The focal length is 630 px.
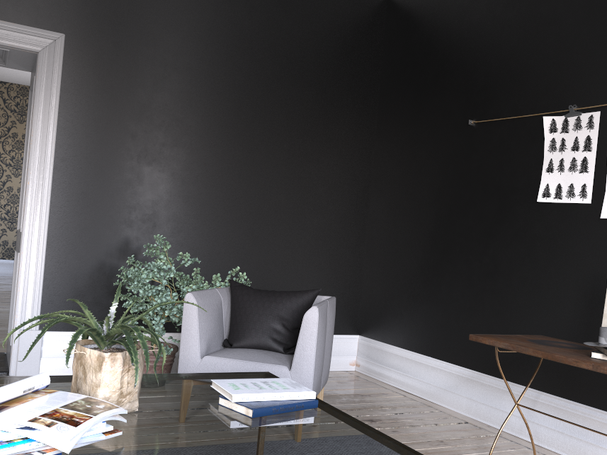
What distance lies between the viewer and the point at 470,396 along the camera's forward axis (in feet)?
14.7

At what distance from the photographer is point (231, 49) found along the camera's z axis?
17.3ft

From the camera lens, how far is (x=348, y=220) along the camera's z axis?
19.1 ft

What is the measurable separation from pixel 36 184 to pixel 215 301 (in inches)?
70.4

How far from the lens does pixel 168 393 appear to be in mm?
2177

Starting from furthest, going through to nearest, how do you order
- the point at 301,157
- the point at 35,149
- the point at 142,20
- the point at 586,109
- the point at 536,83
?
1. the point at 301,157
2. the point at 142,20
3. the point at 35,149
4. the point at 536,83
5. the point at 586,109

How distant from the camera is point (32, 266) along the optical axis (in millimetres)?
4578

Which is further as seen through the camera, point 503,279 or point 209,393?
point 503,279

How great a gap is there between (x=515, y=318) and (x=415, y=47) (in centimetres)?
257

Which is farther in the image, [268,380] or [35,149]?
[35,149]

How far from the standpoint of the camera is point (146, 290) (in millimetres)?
4083

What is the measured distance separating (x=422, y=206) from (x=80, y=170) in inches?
107

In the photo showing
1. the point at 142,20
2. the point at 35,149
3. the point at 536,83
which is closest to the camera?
the point at 536,83

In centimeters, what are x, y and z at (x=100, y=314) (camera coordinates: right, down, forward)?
(-156, 67, 481)

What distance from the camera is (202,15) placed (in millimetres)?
5155

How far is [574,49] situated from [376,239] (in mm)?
2405

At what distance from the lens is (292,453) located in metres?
1.66

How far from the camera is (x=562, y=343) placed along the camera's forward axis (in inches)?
133

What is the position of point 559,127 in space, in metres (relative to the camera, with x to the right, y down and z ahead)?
(1.64, -0.64, 4.03)

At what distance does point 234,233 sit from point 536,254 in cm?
242

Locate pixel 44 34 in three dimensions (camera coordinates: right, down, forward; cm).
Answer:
(-188, -140, 458)

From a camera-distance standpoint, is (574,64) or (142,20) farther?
(142,20)

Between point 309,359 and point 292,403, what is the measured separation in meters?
1.34
